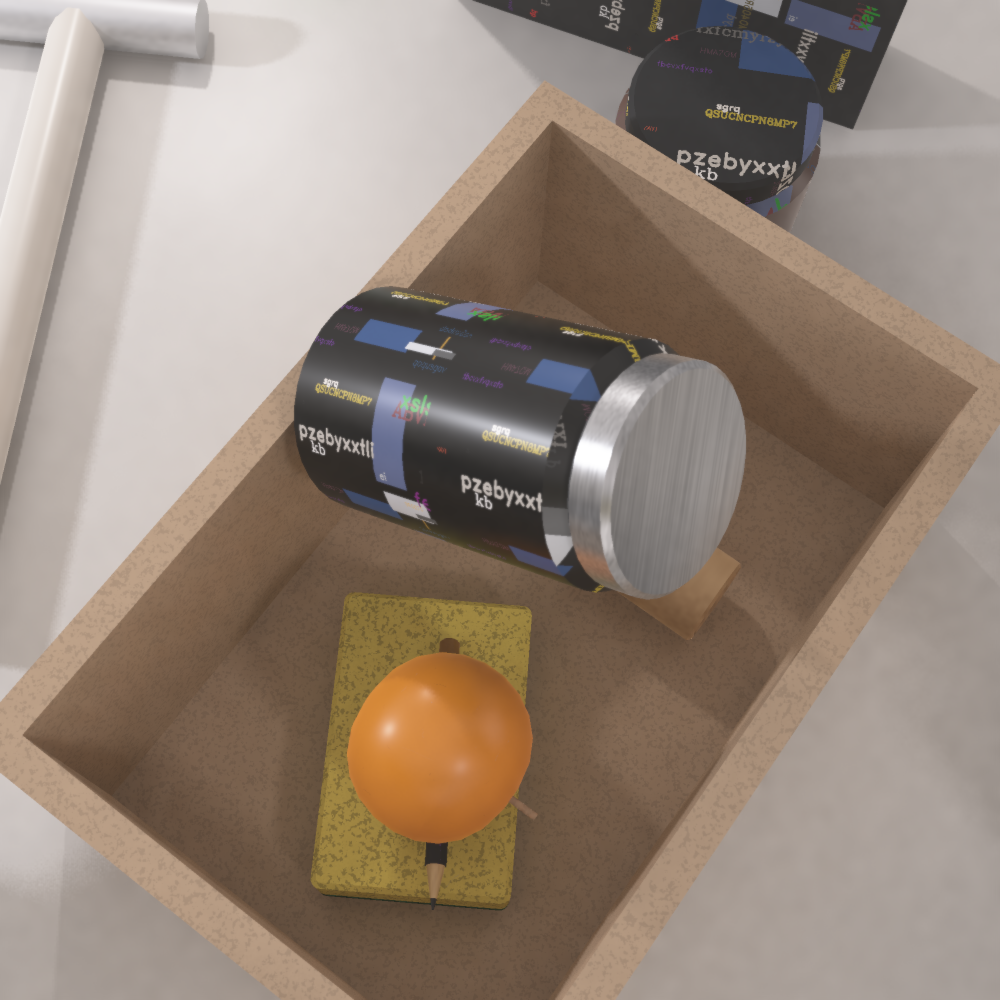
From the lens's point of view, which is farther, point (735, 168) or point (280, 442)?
point (735, 168)

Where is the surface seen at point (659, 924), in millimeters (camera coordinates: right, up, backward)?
(47, -124, -422)

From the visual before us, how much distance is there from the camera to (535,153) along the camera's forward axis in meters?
0.524

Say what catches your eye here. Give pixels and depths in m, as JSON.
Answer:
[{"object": "jar", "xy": [523, 438], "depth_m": 0.402}]

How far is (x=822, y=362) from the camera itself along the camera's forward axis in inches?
21.02

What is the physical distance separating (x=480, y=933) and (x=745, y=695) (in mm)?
136

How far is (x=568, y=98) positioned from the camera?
522 millimetres

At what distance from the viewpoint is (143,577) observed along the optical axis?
456mm

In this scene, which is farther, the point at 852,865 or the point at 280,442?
the point at 852,865

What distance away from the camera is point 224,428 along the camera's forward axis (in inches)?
23.78

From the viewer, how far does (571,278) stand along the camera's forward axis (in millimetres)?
606

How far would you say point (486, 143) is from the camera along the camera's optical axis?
0.655 m

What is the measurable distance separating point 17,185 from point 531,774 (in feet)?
1.076

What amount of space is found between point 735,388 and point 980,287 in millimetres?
131

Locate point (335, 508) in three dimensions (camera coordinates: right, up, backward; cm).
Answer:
(-6.5, -0.3, -57.3)

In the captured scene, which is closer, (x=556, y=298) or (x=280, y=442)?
(x=280, y=442)

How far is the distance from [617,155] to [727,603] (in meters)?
0.183

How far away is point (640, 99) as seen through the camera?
548 millimetres
